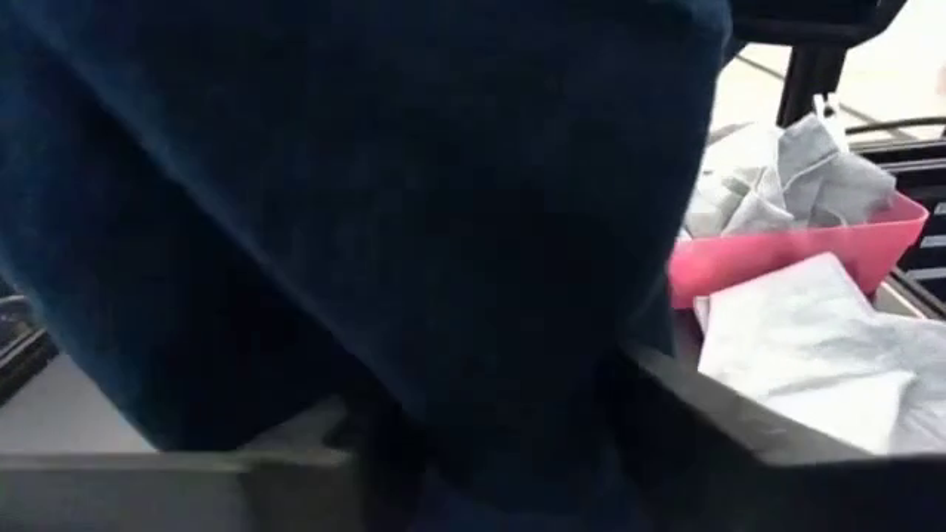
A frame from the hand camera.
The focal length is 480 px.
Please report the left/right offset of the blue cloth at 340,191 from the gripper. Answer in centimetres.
3.1cm left
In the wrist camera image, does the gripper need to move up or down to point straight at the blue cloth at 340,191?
Up
